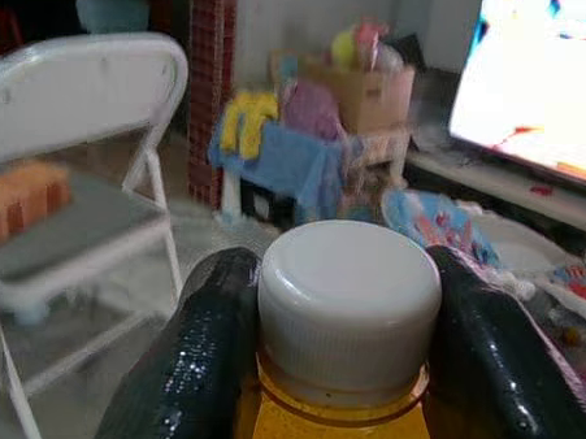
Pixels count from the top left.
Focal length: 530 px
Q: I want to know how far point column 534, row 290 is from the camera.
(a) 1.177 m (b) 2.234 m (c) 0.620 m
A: a
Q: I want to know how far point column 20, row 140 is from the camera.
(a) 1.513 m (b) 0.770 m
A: b
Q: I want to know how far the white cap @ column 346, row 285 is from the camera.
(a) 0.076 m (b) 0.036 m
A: a
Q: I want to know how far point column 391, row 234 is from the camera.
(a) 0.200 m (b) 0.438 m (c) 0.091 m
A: c
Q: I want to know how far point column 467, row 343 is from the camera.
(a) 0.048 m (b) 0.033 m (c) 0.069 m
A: c
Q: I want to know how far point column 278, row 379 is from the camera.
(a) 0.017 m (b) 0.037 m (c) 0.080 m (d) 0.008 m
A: c
